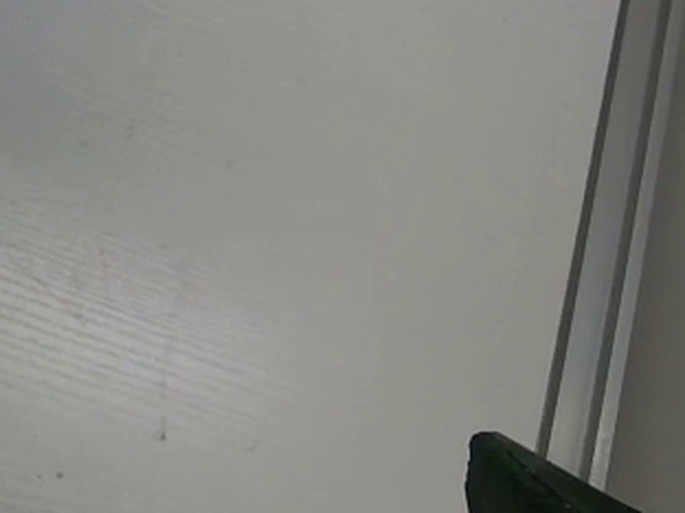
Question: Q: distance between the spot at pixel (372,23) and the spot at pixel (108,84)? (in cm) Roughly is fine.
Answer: 13 cm or so.

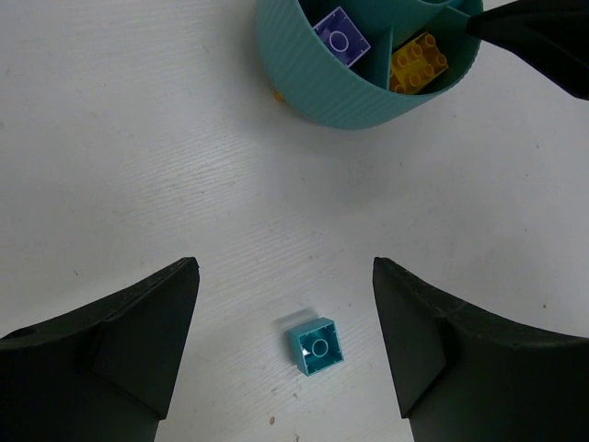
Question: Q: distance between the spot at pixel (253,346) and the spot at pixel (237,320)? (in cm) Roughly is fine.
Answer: 2 cm or so.

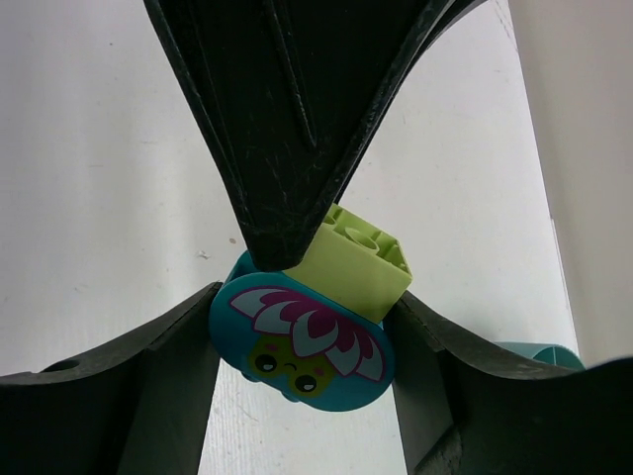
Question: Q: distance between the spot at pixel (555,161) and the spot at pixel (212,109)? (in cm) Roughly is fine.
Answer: 64 cm or so.

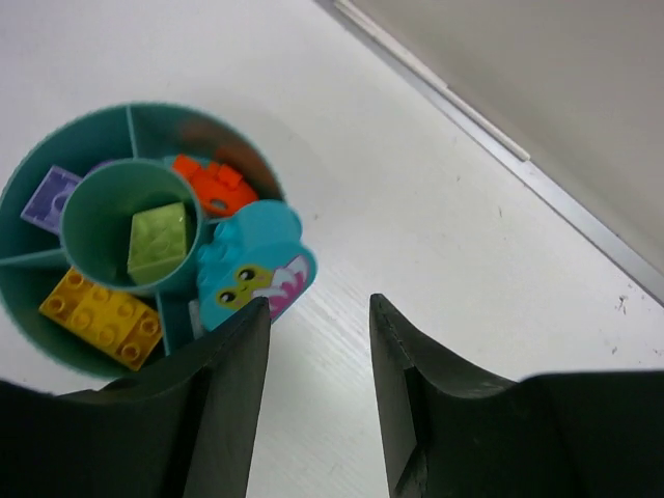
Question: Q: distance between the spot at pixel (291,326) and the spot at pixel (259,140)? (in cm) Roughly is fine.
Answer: 15 cm or so.

